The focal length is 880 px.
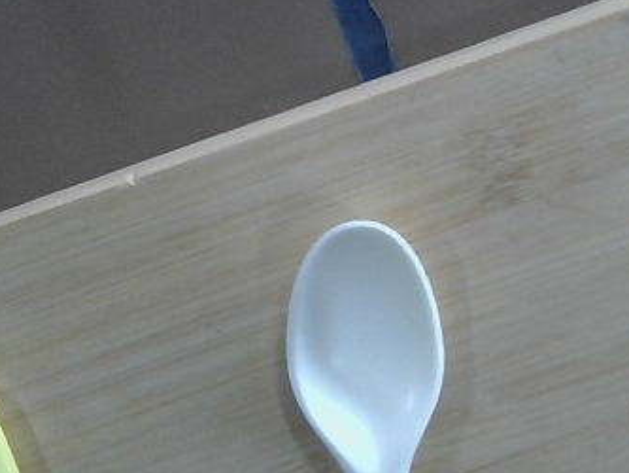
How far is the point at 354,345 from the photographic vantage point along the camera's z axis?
0.195 meters

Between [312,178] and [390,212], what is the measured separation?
19 mm

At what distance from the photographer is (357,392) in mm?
196

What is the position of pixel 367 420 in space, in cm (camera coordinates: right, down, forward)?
(1.2, 4.0, 19.6)

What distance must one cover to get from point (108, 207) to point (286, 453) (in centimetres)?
6.9

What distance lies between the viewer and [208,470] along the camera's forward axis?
20.5 cm

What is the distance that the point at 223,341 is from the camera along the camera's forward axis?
0.199m

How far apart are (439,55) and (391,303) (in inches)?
2.29

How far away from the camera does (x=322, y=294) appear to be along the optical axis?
19.2 centimetres

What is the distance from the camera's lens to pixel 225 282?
196mm

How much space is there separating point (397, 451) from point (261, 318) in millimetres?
41

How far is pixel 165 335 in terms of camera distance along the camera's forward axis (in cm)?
19.8

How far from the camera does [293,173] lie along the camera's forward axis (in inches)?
7.57

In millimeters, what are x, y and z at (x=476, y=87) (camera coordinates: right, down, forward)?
(35, -32, 189)

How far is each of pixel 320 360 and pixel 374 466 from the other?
1.02 inches

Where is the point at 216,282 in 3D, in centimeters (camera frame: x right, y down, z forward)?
(-2.2, 1.0, 19.6)

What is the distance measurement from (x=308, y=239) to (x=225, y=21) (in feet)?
0.175

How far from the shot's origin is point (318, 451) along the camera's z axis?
0.205 m
